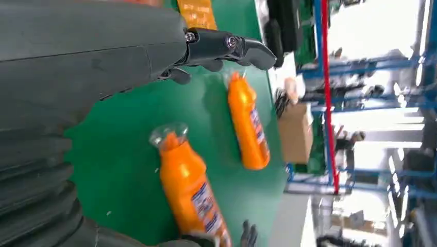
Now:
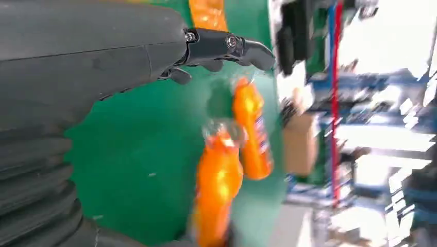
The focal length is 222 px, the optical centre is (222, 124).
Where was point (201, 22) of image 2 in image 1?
[191, 20]
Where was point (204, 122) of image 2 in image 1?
[201, 117]
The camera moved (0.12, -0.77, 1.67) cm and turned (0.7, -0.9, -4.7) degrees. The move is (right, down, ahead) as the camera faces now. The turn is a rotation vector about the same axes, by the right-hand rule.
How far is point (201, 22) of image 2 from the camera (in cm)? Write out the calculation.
Same point in image 1: (191, 20)
Lens distortion: small
With the camera's turn undone = (191, 20) rotated by (-0.7, 0.9, 4.7) degrees = (203, 21)
Disparity in x = 203 - 201 = 2 px, too small to triangulate
Estimated depth ≈ 42.1 cm
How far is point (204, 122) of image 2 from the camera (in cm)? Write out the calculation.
Same point in image 1: (201, 117)
Lens distortion: small
With the camera's turn undone = (201, 117) rotated by (-0.7, 0.9, 4.7) degrees = (205, 118)
Disparity in y = 118 - 122 = -4 px, too small to triangulate
Estimated depth ≈ 46.1 cm
